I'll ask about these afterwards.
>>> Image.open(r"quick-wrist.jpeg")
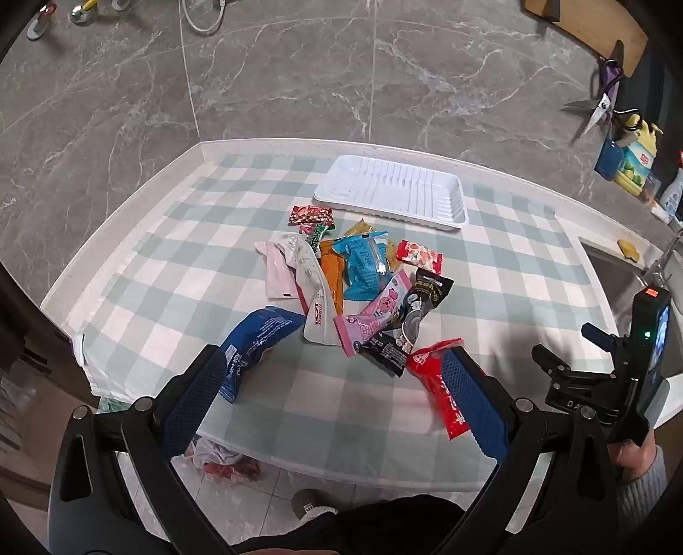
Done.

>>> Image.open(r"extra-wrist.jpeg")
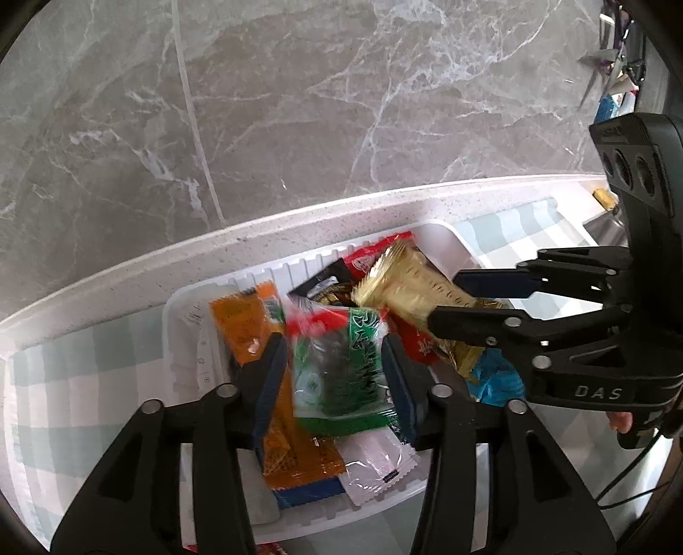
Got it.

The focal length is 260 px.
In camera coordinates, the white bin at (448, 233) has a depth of twenty-four centimetres.
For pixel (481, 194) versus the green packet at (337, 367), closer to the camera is the green packet at (337, 367).
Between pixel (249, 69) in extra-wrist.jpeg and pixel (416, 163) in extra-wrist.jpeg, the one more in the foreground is pixel (249, 69) in extra-wrist.jpeg.
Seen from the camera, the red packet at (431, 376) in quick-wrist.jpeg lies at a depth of twenty-four centimetres.
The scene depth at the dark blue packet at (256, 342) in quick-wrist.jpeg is twenty-seven centimetres.
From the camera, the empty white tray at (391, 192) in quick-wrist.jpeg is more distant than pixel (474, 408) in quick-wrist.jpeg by forty-four centimetres.
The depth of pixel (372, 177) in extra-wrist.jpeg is twenty-one centimetres.
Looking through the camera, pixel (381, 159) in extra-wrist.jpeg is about twenty centimetres away.
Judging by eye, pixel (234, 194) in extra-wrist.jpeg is eighteen centimetres from the camera.
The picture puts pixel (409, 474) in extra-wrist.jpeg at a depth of twelve centimetres.
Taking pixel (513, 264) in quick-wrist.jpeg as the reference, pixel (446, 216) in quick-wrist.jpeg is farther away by eight centimetres.
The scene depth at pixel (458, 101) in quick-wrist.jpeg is forty-two centimetres.
